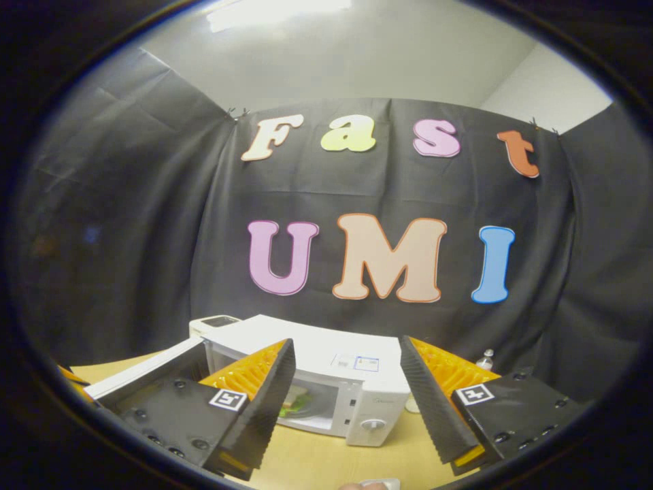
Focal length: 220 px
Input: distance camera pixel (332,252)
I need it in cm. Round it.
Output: approximately 74cm
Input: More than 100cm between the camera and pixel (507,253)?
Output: nope
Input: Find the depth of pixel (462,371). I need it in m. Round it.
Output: approximately 0.08m
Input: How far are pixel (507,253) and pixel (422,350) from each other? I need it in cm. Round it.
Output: approximately 75cm
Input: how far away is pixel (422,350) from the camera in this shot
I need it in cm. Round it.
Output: approximately 12cm
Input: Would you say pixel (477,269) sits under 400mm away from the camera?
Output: nope
